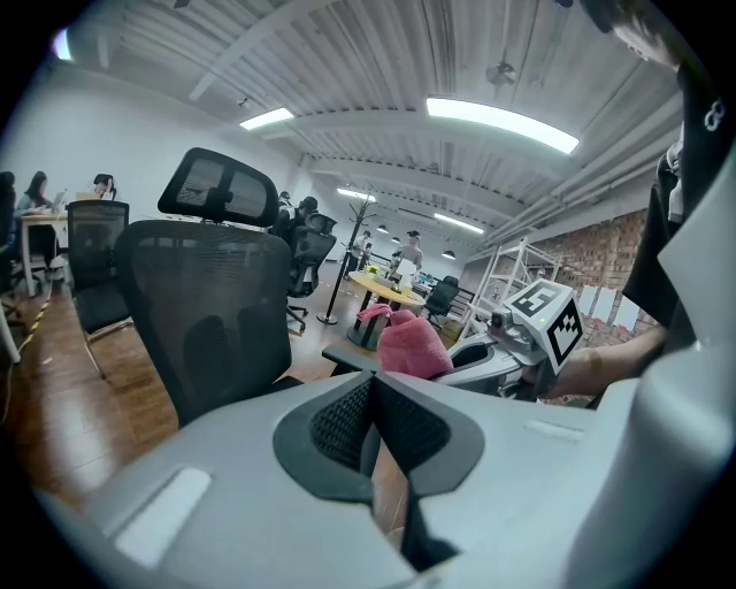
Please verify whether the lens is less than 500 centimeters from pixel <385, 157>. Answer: Yes
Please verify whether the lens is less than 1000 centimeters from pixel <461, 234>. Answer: Yes
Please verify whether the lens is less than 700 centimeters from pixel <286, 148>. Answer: Yes
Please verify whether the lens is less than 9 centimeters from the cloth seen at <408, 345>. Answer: No
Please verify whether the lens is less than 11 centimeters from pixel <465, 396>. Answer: Yes
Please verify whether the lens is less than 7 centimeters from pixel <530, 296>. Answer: No
